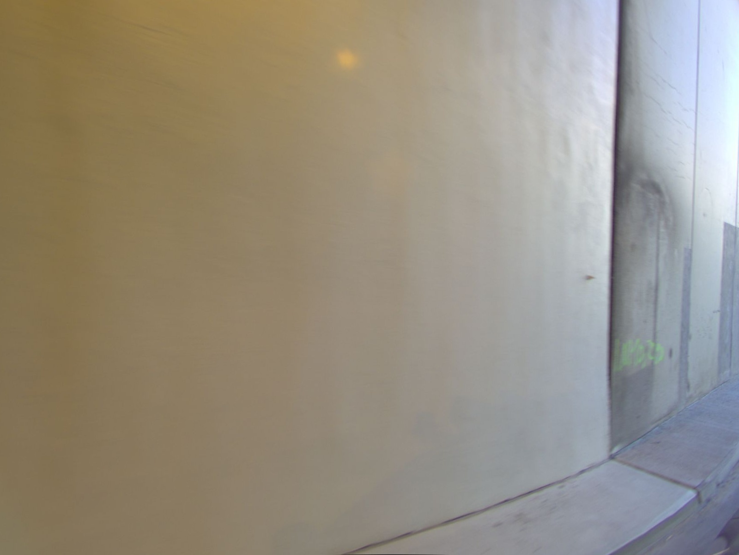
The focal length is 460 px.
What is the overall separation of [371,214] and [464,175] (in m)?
0.65

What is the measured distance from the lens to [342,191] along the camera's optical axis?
7.41 ft

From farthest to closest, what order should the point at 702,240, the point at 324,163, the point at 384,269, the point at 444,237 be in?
the point at 702,240
the point at 444,237
the point at 384,269
the point at 324,163

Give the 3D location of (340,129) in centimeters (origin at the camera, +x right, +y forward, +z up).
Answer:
(-14, 220, 68)

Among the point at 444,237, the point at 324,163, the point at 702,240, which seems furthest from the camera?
the point at 702,240

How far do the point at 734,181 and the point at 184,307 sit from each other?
6.81 meters

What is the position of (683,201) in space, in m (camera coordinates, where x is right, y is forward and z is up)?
(3.11, 4.37, 0.72)

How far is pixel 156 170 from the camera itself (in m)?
1.93

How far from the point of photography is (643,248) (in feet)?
12.3

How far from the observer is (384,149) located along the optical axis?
2348 millimetres

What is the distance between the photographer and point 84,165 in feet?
6.02

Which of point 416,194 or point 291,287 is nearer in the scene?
point 291,287

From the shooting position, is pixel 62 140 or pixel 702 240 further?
pixel 702 240

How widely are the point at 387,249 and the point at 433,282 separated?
353 mm

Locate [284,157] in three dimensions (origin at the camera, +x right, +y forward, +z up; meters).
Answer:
(-0.39, 2.12, 0.53)

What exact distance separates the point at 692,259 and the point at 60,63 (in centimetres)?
540

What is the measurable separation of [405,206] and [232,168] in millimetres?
884

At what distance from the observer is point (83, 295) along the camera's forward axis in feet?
6.05

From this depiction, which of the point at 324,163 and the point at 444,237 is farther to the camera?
the point at 444,237

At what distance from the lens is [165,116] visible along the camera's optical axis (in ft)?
6.30

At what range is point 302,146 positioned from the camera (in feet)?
7.09

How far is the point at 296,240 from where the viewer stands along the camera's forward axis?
2151mm

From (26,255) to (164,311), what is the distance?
51cm
